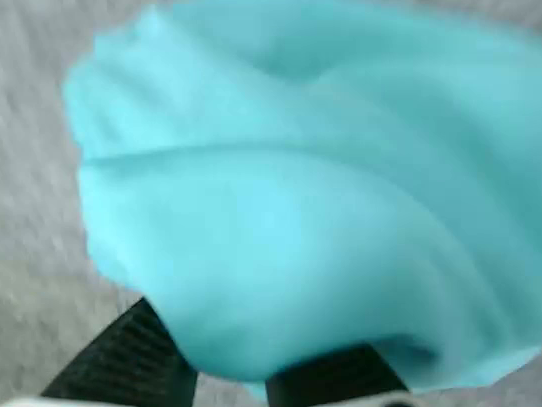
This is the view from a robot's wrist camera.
1. How far is the spot at x=288, y=386 from where the picture was taken?
approx. 94 millimetres
2. How far is the spot at x=383, y=368 from where the picture was taken?
approx. 91 millimetres
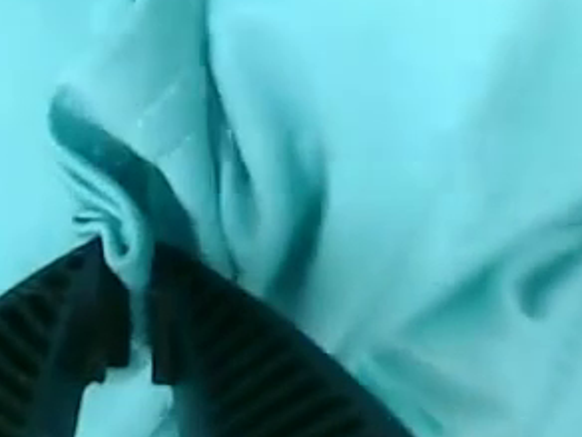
3. How far is the spot at x=369, y=294 from where the picture was taken?
approx. 151 millimetres
4. How far is the spot at x=307, y=188 from where the picture was taken?
approx. 144 millimetres
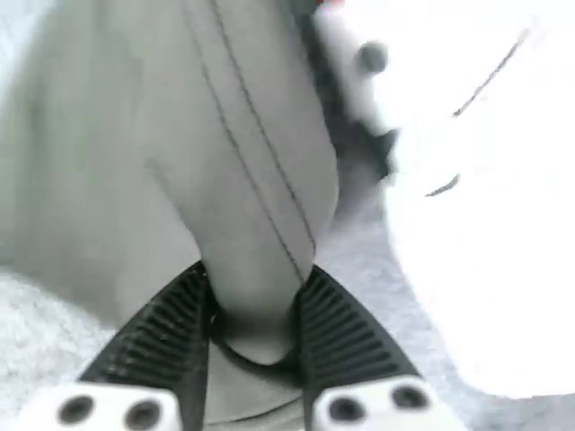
5. How far is the spot at x=385, y=357 from where the picture was taken?
approx. 90 millimetres
6. How far is the spot at x=346, y=398 from where the picture was taken?
approx. 76 millimetres
